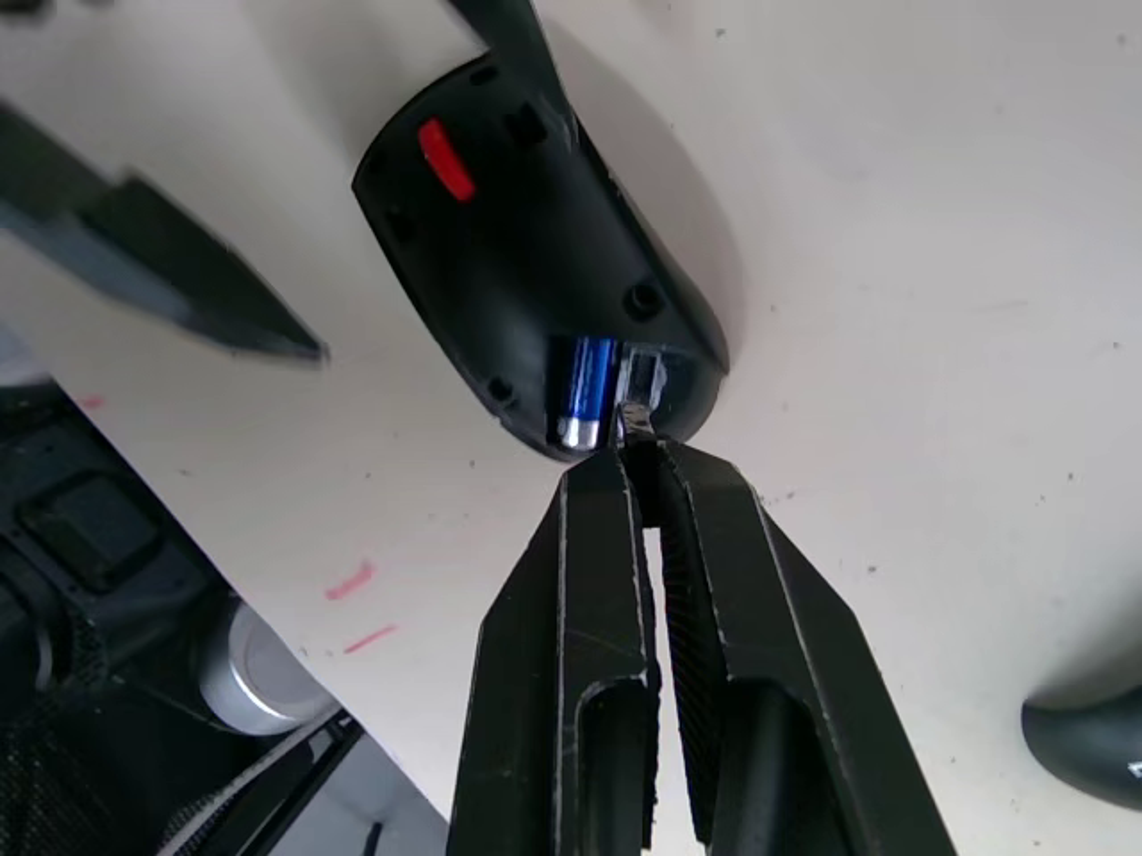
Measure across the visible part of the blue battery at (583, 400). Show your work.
Real size: about 2.8 cm
Opposite edges: (574, 450), (596, 339)
Size in pixels = sqrt((596 - 574)^2 + (450 - 339)^2) = 113 px
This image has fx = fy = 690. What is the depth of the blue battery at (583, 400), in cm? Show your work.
Depth = focal length * real size / size in pixels = 690 * 2.8 / 113 = 17.1 cm
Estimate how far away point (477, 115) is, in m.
0.150
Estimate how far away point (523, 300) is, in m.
0.159
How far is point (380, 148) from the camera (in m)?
0.156
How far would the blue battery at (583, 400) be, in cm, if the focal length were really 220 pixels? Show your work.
Depth = focal length * real size / size in pixels = 220 * 2.8 / 113 = 5.5 cm
